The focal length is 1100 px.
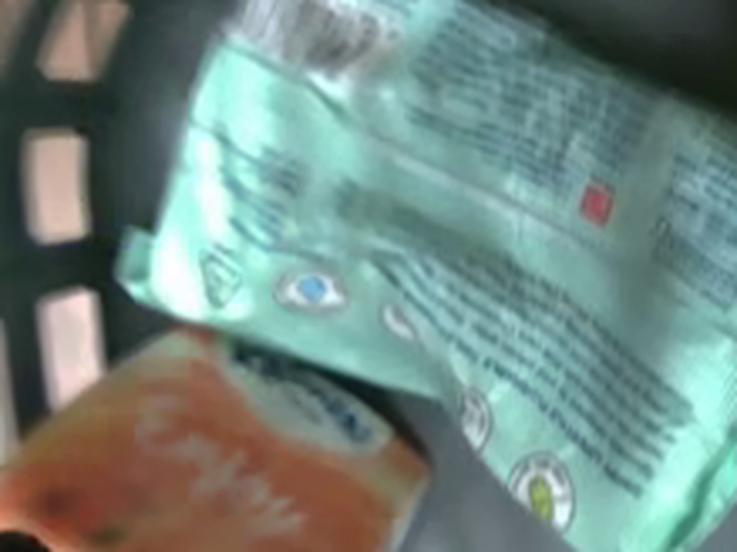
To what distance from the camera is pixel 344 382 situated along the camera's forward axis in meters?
0.215

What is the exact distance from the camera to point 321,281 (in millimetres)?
190

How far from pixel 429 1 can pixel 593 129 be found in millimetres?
35

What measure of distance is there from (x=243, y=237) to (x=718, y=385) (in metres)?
0.083

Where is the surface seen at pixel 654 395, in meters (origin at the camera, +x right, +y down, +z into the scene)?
(0.043, 0.018, 0.161)

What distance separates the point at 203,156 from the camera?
190 millimetres

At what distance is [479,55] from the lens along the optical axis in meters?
0.172

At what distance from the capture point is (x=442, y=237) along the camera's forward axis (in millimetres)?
176

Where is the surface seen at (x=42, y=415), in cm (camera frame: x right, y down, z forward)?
(-5.5, 2.4, 19.7)

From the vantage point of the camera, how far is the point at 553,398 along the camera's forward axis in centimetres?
16.9

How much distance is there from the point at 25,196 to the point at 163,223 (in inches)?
0.91

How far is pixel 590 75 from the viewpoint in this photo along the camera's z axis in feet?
0.550

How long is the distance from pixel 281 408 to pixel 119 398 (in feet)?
0.091

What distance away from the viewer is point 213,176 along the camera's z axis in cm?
19.0

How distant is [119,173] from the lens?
210 millimetres

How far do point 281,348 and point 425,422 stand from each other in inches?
1.25

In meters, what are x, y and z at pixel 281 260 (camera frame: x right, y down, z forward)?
(-0.014, -0.003, 0.190)
